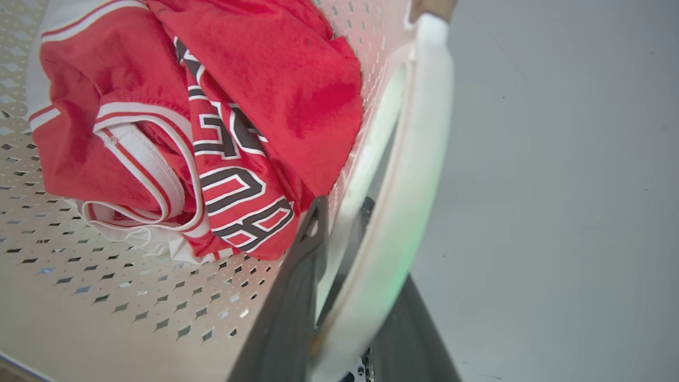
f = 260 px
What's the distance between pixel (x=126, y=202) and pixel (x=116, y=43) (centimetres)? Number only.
11.0
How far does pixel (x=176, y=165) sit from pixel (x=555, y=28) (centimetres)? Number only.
47.1
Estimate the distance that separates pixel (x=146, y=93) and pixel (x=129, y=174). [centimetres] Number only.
6.0
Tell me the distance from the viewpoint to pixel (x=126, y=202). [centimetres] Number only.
18.5
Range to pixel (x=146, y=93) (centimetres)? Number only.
18.1
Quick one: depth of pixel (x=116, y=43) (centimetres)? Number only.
17.0
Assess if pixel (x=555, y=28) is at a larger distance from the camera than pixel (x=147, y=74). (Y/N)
Y.
